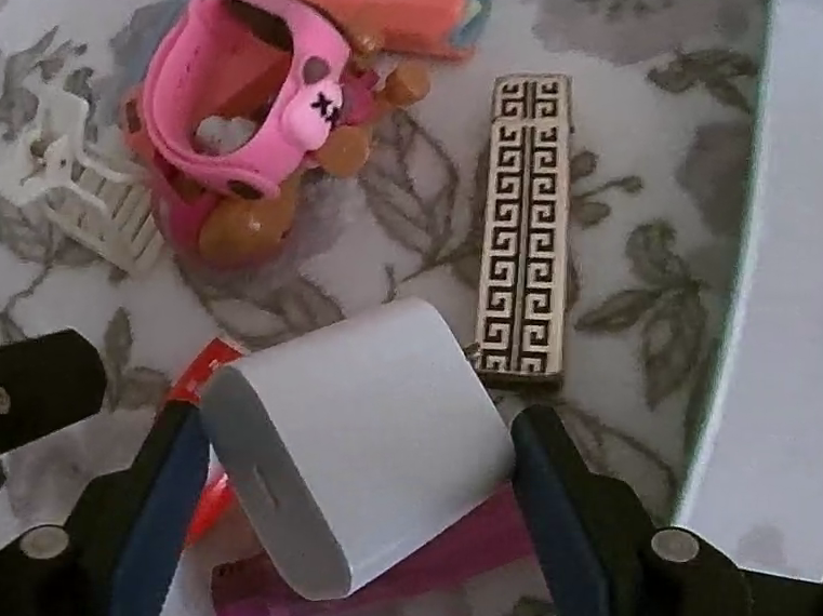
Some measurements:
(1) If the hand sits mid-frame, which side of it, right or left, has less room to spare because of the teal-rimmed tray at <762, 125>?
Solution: right
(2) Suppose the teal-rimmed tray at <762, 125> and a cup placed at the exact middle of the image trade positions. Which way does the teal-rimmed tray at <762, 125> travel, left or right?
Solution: left
